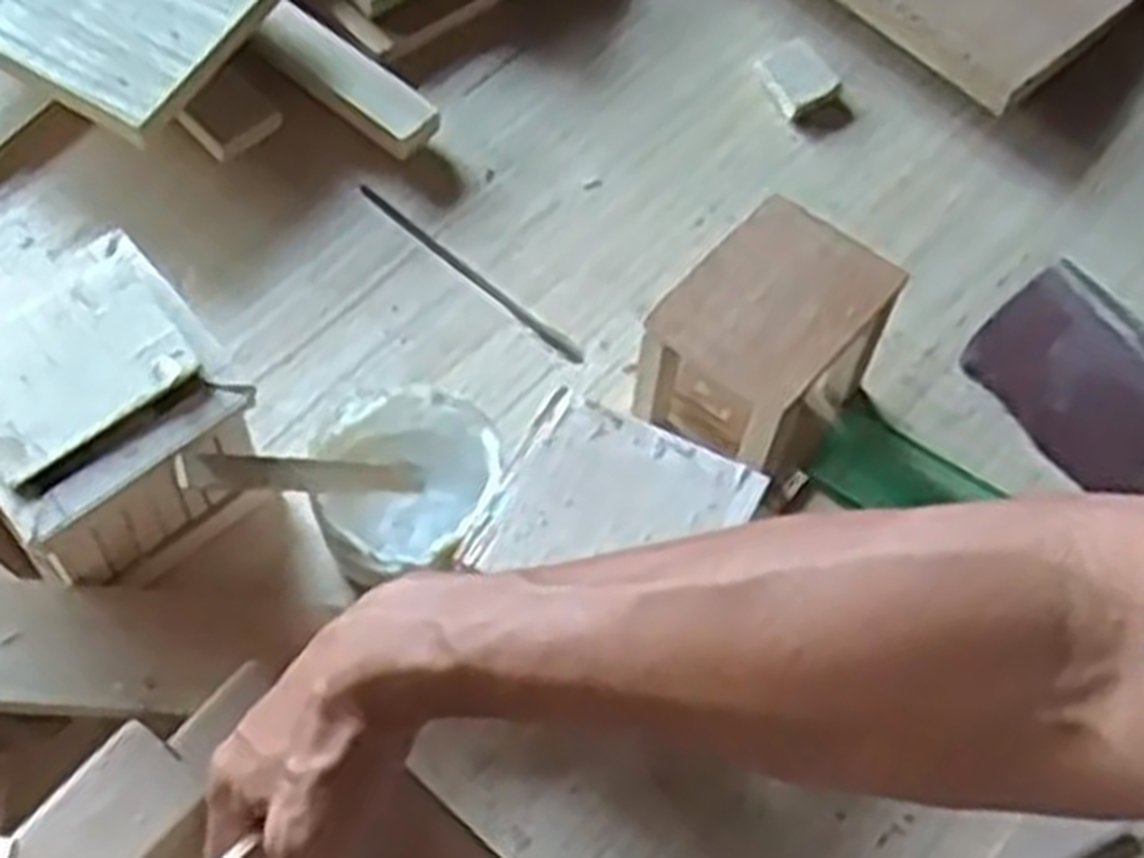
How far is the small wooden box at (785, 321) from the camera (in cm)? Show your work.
Endpoints: (829, 223), (695, 444)
Physical size ≈ 12.0 cm
Size in the image = √((829 − 695)² + (444 − 223)²) = 258 px
Focal length ≈ 1410 px
Depth = focal length × physical size ÷ size in the image = 1410 × 12.0 ÷ 258 = 65.6 cm
